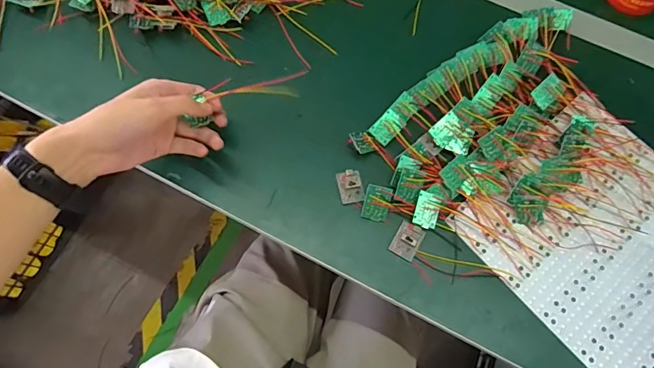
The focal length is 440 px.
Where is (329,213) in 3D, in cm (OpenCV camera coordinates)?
(0.2, 3.1, 47.4)

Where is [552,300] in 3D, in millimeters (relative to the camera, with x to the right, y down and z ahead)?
(227, 117, 448)

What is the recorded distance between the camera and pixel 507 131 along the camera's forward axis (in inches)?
19.08

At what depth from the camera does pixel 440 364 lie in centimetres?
111.5

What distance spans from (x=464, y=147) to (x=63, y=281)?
1.108 m

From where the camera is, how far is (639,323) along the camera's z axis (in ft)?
1.448

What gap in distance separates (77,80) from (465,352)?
3.323ft

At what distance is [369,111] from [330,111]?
0.150 ft

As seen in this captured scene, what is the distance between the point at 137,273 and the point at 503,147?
1.018 m

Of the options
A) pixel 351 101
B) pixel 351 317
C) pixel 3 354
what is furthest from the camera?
pixel 3 354

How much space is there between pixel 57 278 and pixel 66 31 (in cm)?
85.6

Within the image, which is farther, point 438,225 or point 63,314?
point 63,314

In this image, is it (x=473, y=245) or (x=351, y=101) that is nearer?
(x=473, y=245)

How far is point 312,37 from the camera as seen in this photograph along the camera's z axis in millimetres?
537

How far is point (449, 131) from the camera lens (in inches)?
18.78

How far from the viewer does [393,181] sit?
46.8 cm

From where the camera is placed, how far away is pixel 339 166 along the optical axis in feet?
1.616

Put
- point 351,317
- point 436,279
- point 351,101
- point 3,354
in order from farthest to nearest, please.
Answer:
point 3,354 > point 351,317 > point 351,101 > point 436,279

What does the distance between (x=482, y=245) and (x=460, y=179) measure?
7.1 cm

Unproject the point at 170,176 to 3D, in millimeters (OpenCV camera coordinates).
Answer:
(-169, -8, 476)

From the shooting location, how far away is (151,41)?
1.707 ft

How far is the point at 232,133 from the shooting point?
19.60 inches
